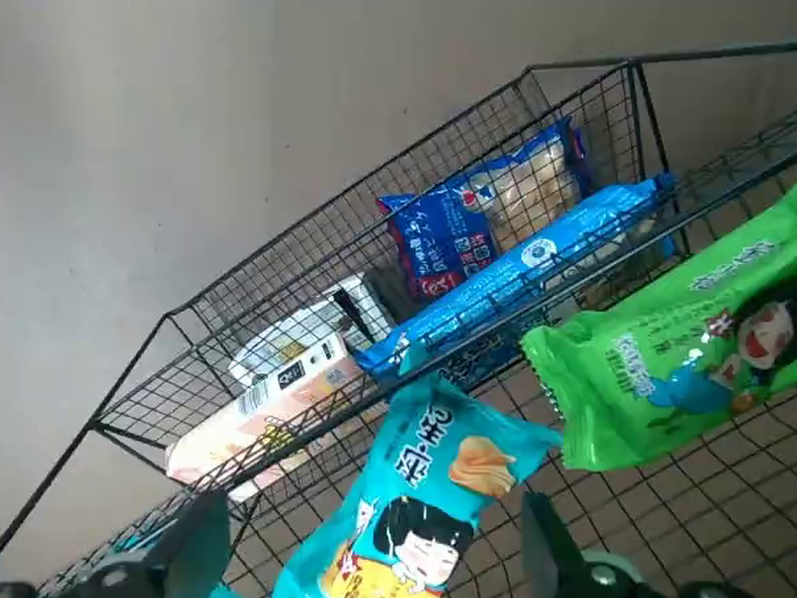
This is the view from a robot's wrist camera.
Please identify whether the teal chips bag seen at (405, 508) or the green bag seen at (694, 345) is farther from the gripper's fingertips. green bag
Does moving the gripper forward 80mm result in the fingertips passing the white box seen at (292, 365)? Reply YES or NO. NO
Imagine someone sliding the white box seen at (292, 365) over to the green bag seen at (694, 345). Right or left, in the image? right
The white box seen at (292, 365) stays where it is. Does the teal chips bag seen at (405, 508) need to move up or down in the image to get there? up
